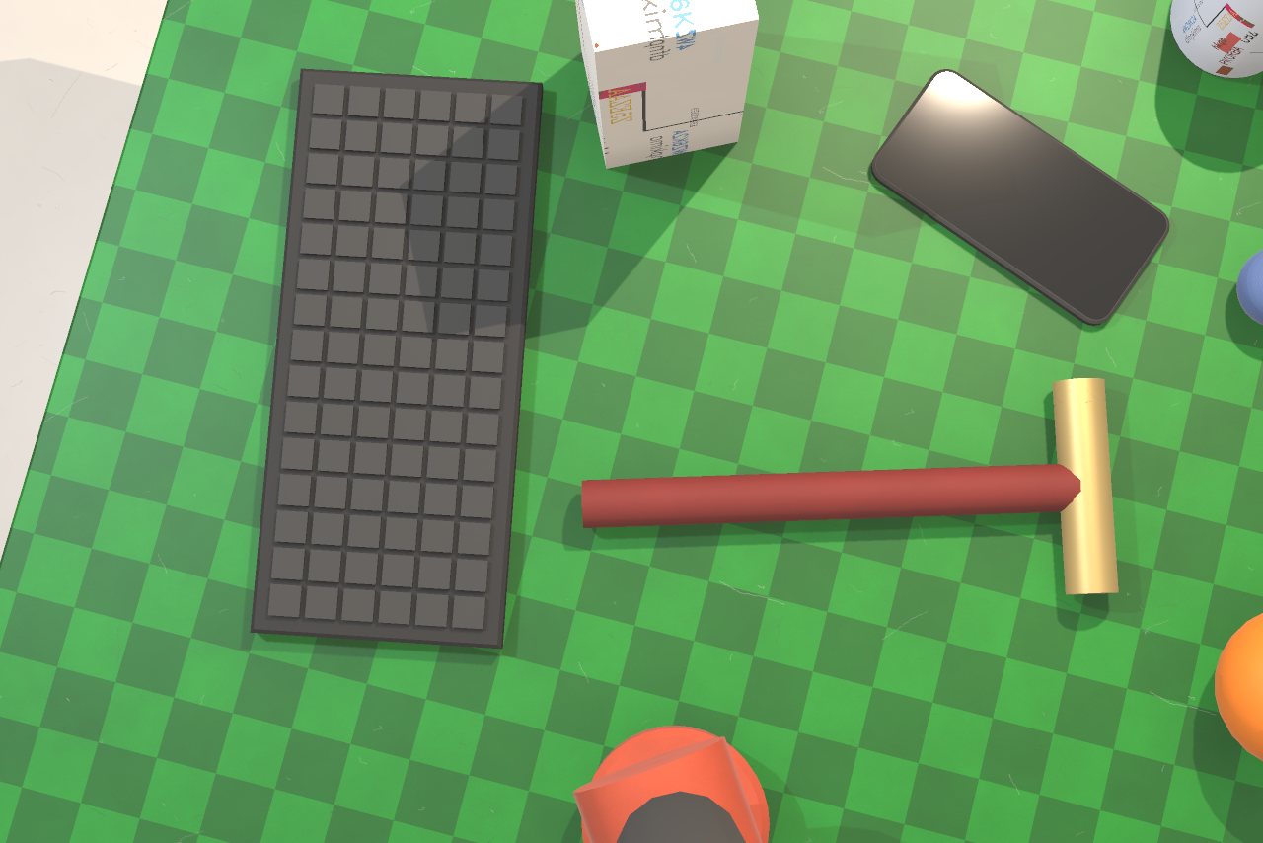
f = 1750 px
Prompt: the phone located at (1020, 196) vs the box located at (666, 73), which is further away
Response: The phone.

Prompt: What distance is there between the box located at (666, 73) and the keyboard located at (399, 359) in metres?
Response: About 0.220 m.

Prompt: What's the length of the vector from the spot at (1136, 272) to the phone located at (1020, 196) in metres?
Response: About 0.073 m.

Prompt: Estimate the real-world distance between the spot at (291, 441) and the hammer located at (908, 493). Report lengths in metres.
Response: About 0.320 m.

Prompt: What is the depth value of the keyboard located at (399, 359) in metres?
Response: About 0.919 m.

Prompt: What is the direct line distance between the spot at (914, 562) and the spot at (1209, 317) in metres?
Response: About 0.205 m.

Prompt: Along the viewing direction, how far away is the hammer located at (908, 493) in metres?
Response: About 0.896 m.

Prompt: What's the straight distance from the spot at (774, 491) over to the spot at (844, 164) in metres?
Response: About 0.185 m.

